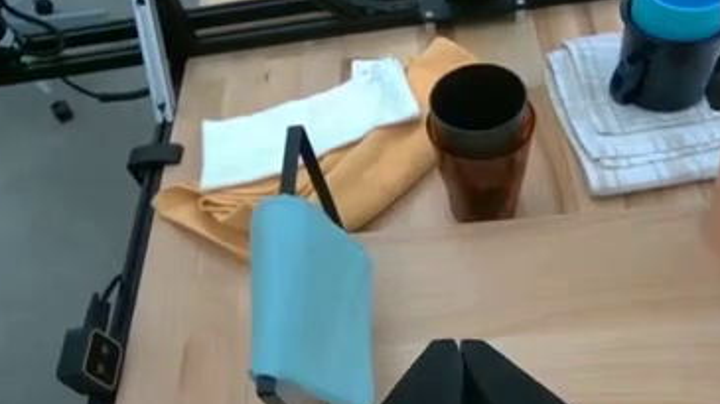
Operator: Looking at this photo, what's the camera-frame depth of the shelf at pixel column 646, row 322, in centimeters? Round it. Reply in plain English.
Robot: The camera is separated from the shelf at pixel column 646, row 322 by 47 cm.
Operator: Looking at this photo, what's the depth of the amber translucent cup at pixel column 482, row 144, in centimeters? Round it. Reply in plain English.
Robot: The camera is separated from the amber translucent cup at pixel column 482, row 144 by 50 cm.
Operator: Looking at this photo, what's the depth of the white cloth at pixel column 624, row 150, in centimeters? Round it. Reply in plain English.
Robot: The camera is separated from the white cloth at pixel column 624, row 150 by 60 cm.
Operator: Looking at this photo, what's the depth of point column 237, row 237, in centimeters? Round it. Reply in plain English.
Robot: The camera is separated from point column 237, row 237 by 62 cm.
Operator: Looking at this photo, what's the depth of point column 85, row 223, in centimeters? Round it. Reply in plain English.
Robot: The camera is separated from point column 85, row 223 by 188 cm.
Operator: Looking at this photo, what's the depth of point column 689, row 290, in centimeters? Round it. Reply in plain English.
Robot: The camera is separated from point column 689, row 290 by 48 cm.
